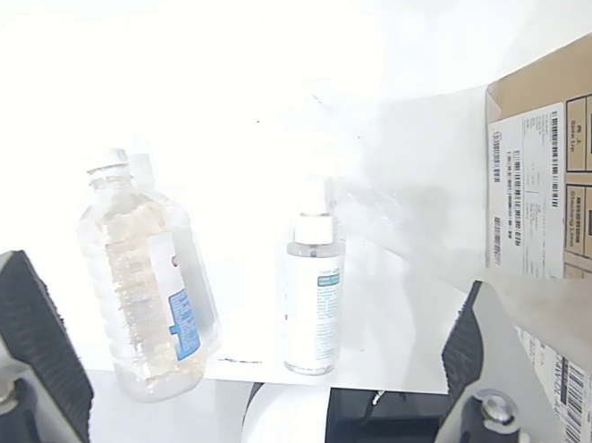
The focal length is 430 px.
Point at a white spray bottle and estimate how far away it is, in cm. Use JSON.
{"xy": [313, 299], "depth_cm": 29.9}
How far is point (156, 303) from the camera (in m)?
0.294
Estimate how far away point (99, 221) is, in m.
0.286
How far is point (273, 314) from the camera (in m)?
0.345
